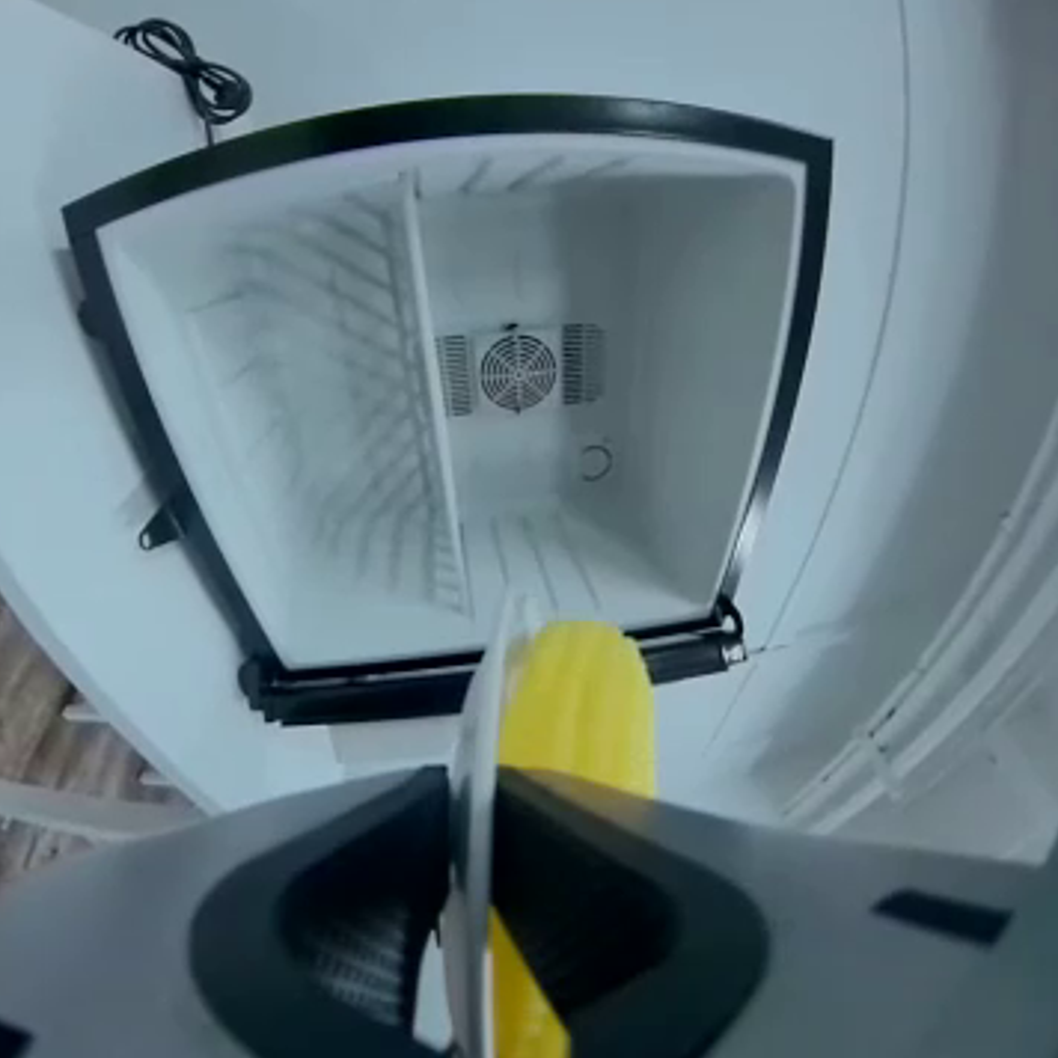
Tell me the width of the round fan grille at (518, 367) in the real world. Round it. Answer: 8cm
